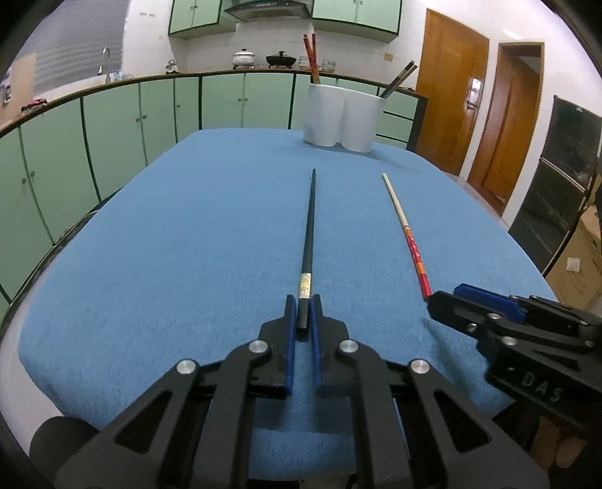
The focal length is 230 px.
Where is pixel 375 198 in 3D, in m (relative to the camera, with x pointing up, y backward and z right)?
(0.057, -0.264, 0.087)

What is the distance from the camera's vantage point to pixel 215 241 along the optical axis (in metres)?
0.17

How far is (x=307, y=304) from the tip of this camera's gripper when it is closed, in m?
0.005

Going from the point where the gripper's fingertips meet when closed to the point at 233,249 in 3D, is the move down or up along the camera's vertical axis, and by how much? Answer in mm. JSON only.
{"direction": "up", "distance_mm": 32}

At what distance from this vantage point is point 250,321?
124 millimetres

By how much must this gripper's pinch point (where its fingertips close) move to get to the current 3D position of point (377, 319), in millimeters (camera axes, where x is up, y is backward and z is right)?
(-11, -3, 47)

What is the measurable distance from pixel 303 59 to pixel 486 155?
2.40 m

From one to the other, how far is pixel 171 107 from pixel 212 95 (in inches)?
20.53

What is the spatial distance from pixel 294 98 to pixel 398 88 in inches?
37.12

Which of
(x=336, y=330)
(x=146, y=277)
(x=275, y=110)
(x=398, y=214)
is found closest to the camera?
(x=336, y=330)

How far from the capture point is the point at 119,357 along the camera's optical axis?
0.287ft

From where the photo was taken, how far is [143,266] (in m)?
0.14

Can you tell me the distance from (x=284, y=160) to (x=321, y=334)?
0.30 metres

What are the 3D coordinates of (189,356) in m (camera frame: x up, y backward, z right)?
(-0.058, -0.101, -0.059)

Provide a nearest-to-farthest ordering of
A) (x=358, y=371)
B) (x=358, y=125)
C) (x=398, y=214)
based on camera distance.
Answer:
(x=358, y=371) < (x=398, y=214) < (x=358, y=125)

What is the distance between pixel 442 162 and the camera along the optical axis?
7.841ft

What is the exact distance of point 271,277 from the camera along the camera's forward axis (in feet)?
0.50

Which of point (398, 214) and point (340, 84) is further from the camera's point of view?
point (340, 84)

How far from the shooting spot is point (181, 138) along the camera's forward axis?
1723 mm

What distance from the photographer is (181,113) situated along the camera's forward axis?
63.24 inches

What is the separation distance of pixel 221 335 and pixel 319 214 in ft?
0.48

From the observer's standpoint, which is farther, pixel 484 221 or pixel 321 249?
pixel 484 221

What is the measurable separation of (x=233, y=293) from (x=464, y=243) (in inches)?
9.56

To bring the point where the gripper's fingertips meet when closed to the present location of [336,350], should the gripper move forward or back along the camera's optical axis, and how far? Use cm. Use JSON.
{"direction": "back", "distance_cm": 5.3}

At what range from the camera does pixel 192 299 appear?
0.13 meters

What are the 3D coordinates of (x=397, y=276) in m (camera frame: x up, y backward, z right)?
(-0.023, -0.166, 0.072)

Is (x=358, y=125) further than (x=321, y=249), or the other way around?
(x=358, y=125)
